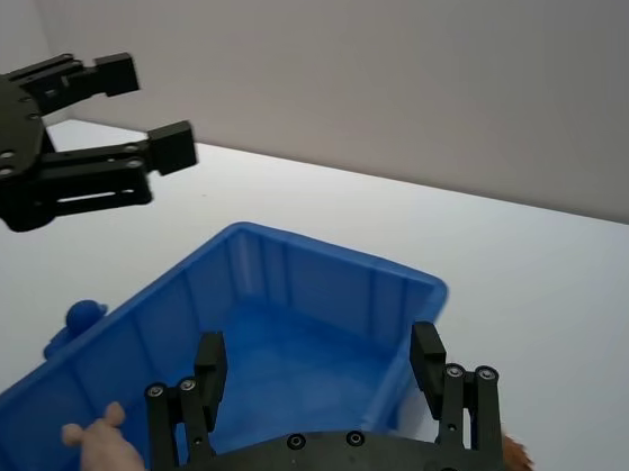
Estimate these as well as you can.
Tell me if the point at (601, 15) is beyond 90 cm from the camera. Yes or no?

no

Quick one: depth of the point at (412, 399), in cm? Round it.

about 30 cm

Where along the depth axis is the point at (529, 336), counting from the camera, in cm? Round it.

about 34 cm

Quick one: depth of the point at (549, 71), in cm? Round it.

about 43 cm

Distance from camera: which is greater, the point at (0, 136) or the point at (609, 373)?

the point at (609, 373)

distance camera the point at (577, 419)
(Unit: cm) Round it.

about 29 cm

